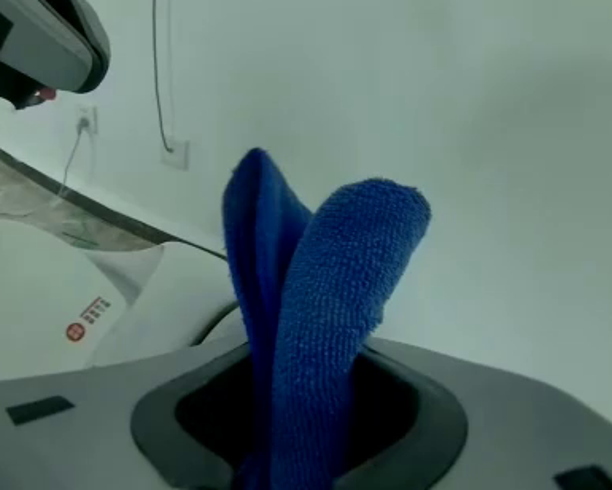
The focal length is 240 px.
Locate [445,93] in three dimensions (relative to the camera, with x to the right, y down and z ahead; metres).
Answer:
(0.292, -0.307, 0.396)

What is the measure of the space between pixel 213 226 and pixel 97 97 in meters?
0.54

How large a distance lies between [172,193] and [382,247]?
775 mm

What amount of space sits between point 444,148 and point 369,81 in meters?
0.20

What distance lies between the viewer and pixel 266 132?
52.1 centimetres

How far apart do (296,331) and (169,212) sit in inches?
32.53

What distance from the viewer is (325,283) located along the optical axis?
3.06 inches

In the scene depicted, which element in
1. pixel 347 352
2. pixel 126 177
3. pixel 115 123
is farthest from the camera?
pixel 126 177

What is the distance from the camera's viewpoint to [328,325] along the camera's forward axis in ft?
0.24

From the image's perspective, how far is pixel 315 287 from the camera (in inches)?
3.09

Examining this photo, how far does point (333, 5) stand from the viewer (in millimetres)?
319

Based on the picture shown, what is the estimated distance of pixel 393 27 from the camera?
0.33 meters

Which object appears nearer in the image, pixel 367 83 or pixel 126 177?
pixel 367 83

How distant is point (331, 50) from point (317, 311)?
1.653 ft

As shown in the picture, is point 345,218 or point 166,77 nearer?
point 345,218

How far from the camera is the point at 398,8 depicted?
30.5 centimetres

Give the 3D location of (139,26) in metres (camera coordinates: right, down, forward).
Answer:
(-0.393, -0.498, 0.355)

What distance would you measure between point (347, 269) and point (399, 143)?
0.52m

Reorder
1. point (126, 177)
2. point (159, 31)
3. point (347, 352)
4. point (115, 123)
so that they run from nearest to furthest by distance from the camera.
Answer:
1. point (347, 352)
2. point (159, 31)
3. point (115, 123)
4. point (126, 177)

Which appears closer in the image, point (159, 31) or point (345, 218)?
point (345, 218)

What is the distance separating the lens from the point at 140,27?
358mm

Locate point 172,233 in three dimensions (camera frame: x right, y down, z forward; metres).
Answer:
(-0.462, -0.035, 0.768)

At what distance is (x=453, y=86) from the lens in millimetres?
382
